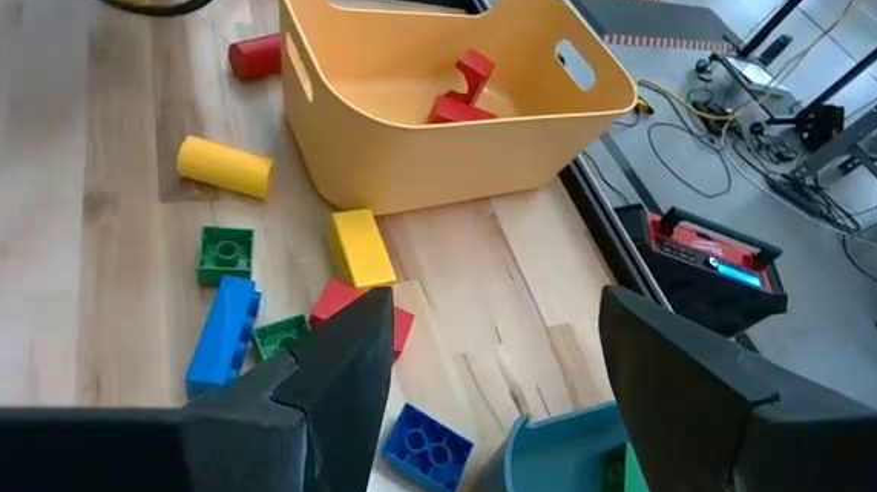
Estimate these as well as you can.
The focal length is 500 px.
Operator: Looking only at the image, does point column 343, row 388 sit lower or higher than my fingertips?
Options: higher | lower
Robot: lower
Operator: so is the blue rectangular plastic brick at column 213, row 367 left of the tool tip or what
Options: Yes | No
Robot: Yes
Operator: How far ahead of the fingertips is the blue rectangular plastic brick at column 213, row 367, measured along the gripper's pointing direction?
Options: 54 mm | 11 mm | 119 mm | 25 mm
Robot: 119 mm
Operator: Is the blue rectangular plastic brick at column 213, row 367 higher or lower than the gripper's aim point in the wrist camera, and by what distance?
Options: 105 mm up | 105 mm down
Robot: 105 mm down
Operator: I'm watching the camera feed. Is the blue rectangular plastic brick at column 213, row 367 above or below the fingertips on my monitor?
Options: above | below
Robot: below
